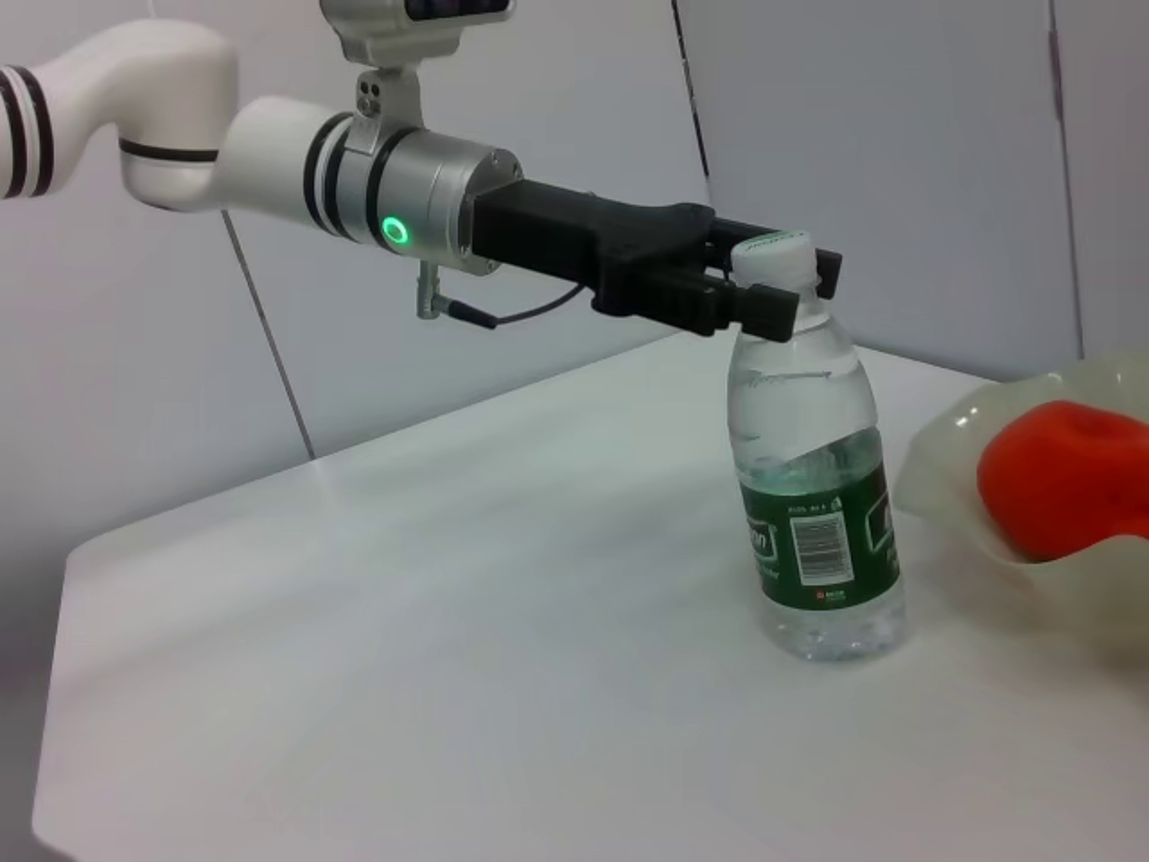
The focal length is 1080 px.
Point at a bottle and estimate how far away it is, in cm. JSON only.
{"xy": [803, 412], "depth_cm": 42.8}
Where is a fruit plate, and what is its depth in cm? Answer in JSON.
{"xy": [1090, 593], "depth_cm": 40.7}
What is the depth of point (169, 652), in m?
0.631
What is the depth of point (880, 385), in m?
0.765
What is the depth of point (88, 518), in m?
0.868
